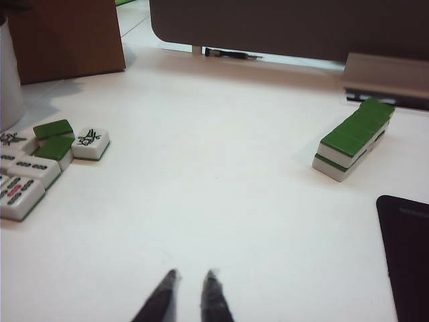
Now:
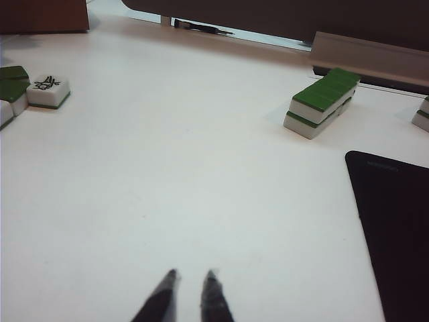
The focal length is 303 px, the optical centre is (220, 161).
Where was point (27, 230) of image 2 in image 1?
[74, 294]
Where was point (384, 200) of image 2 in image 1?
[415, 256]
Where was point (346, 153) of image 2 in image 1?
[378, 198]
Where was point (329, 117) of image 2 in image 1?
[360, 157]
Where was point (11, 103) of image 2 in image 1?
[58, 161]
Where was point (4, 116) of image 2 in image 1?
[53, 175]
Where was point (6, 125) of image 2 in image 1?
[55, 182]
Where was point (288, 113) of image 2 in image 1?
[316, 155]
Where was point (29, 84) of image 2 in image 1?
[74, 139]
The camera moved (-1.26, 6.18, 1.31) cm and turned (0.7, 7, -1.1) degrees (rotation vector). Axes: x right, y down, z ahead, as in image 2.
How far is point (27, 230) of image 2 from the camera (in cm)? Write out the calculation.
Same point in image 1: (74, 294)
Lens distortion: small
Without the rotation = (74, 294) rotated by (-0.7, -7, 1.1) degrees = (21, 305)
Disparity in y = 305 - 230 = 75 px
Pixels from centre = 305 - 161 = 144 px
Depth = (focal length * move down - pixels from centre * move ahead) / disparity = (303 * 6.18 - 144 * 1.31) / 75 = (1872.54 - 188.64) / 75 = 1683.9 / 75 = 22.5 cm
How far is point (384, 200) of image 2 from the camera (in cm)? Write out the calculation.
Same point in image 1: (415, 256)
Lens distortion: small
Without the rotation = (415, 256) rotated by (-0.7, -7, 1.1) degrees = (365, 257)
Disparity in y = 257 - 200 = 57 px
Pixels from centre = 257 - 161 = 96 px
Depth = (focal length * move down - pixels from centre * move ahead) / disparity = (303 * 6.18 - 96 * 1.31) / 57 = (1872.54 - 125.76) / 57 = 1746.78 / 57 = 30.6 cm
